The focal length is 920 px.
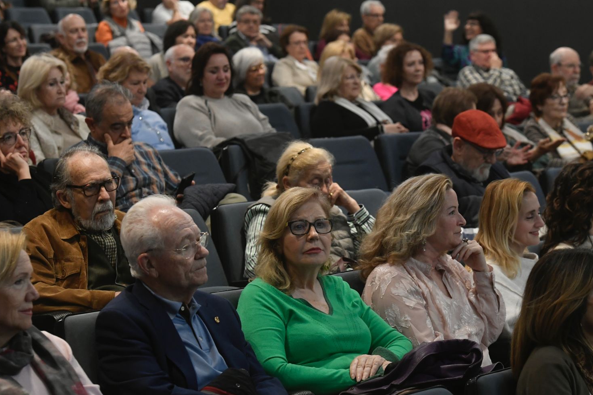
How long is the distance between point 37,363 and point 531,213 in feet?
5.93

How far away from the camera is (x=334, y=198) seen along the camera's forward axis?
11.6ft

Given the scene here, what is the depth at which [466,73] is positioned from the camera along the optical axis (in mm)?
7263

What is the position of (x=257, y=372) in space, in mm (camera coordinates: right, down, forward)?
(-105, 468, 2454)

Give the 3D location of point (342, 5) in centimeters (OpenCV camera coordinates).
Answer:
(53, -220, 1048)

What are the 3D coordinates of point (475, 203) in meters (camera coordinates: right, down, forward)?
(0.78, 0.03, 3.98)

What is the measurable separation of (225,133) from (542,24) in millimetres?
5324

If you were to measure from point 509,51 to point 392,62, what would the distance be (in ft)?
12.1

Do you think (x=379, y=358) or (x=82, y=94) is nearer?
(x=379, y=358)

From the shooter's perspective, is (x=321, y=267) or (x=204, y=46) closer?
(x=321, y=267)

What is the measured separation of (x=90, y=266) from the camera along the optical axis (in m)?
2.81

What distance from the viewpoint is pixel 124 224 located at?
2.45 metres

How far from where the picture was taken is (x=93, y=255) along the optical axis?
2808mm

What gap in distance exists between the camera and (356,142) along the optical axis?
4673mm

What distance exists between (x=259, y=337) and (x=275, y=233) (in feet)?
1.05

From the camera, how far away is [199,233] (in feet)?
8.04

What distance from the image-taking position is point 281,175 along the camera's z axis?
350 cm

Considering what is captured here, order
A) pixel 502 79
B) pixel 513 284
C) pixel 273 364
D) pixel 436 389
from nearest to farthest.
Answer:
pixel 436 389 < pixel 273 364 < pixel 513 284 < pixel 502 79

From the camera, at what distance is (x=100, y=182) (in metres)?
2.78

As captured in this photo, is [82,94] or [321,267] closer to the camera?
[321,267]

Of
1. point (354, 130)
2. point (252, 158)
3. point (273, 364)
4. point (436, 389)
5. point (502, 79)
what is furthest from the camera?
point (502, 79)

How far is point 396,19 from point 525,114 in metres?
4.03

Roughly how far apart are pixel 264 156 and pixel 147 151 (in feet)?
2.43
